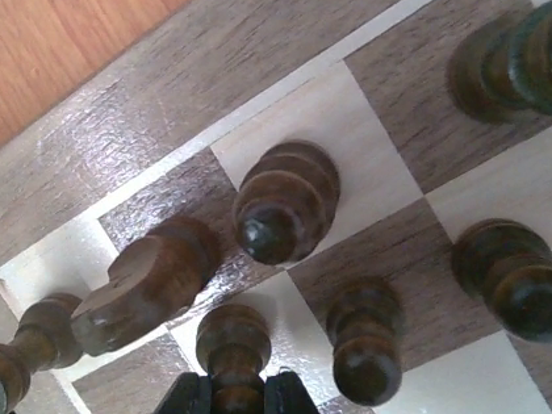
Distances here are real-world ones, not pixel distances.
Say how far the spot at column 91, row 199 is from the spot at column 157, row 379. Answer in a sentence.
I get 4.4 cm.
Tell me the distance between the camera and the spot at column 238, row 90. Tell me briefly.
Approximately 10.0 cm.
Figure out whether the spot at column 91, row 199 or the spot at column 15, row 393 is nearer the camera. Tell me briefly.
the spot at column 15, row 393
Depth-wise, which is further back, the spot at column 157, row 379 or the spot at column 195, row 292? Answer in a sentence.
That would be the spot at column 157, row 379.
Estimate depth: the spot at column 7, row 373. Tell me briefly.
Around 8.8 cm.
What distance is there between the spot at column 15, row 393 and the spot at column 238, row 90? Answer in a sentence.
It's about 7.0 cm.
